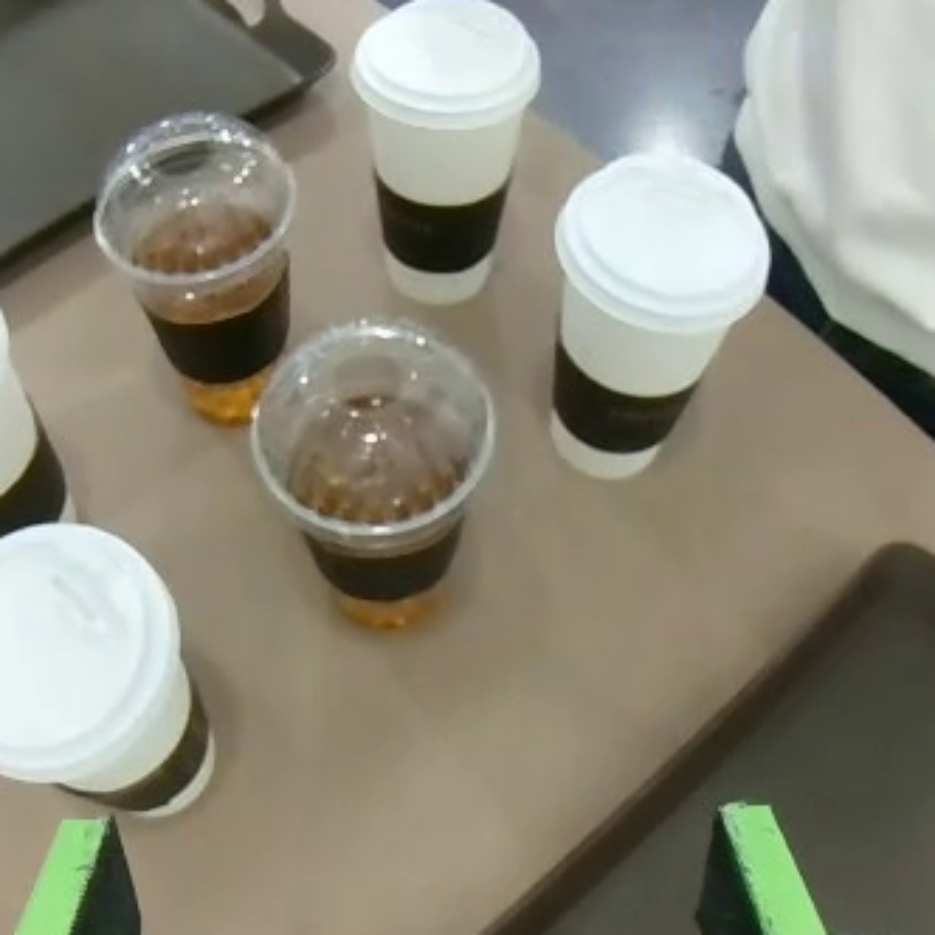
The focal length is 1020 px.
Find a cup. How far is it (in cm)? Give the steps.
Location: (370, 440)
Opposite edges: (254, 425), (466, 502)
Size in the image = √((466 - 254)² + (502 - 425)²) = 226 px
Physical size ≈ 8.1 cm
Distance = focal length · physical size / size in the image = 1020 · 8.1 / 226 = 36.6 cm
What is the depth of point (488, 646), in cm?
49.6
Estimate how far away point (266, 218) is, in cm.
41.1
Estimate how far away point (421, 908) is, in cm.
44.4
